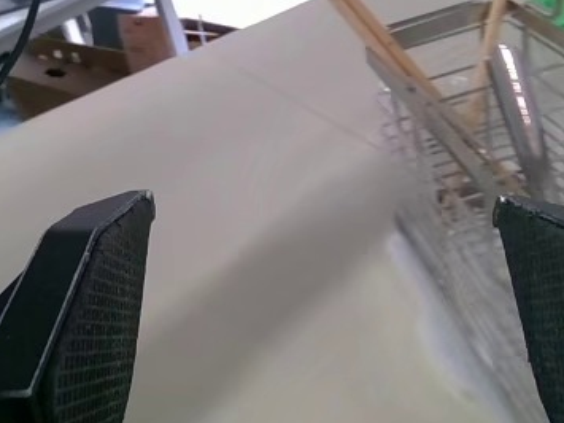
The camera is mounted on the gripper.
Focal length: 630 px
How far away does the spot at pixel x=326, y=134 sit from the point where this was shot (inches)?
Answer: 21.5
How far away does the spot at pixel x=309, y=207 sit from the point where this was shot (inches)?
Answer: 18.4
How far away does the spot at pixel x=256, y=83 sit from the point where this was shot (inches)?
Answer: 26.0
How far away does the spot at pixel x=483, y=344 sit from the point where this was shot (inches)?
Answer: 13.3
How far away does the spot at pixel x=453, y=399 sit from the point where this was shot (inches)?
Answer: 12.7
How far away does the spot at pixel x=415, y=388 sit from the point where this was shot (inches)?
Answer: 13.0
